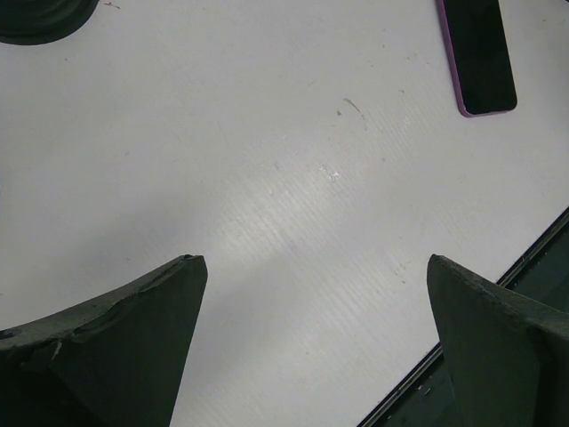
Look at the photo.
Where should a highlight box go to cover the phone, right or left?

right

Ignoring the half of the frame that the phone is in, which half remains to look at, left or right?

left

